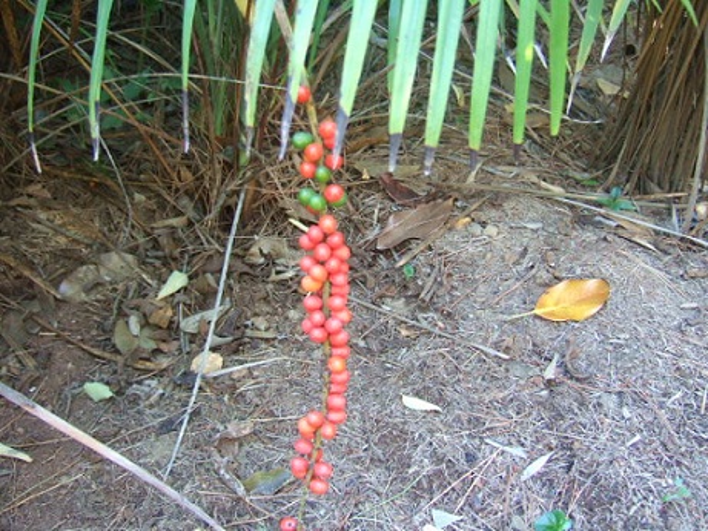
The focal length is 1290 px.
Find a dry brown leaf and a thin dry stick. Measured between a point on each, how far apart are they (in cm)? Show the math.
Dry brown leaf: at (573, 300), depth ~ 118.5 cm
Thin dry stick: at (212, 329), depth ~ 114.1 cm
Offset in the image plane ~ 32.8 cm
Depth offset = 118.5 - 114.1 = 4.4 cm
Straight-line distance = sqrt(offset in the image plane**2 + depth offset**2) = sqrt(32.8**2 + 4.4**2) = 33.1 cm
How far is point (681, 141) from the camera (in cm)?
125.7
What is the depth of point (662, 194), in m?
1.279
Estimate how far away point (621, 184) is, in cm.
130.6
